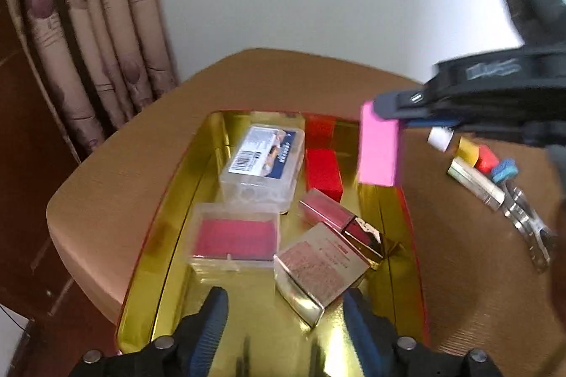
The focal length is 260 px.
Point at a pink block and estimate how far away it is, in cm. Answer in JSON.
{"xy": [381, 141], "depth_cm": 15.3}
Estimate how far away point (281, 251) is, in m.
0.153
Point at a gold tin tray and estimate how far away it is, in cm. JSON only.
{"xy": [267, 350], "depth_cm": 16.7}
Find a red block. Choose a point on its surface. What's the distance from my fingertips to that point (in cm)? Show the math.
Where the fingertips would meet: at (287, 290), depth ~ 13.1 cm
Red block: at (323, 176), depth ~ 23.4 cm
Ahead = object depth - fingertip depth = 23.4 - 13.1 = 10.3 cm
Right of the fingertips ~ 3.3 cm
Down from the fingertips ~ -7.8 cm
Distance = sqrt(ahead**2 + right**2 + down**2) = sqrt(10.3**2 + 3.3**2 + (-7.8)**2) = 13.3 cm
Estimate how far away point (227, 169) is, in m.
0.213
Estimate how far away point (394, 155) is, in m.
0.150
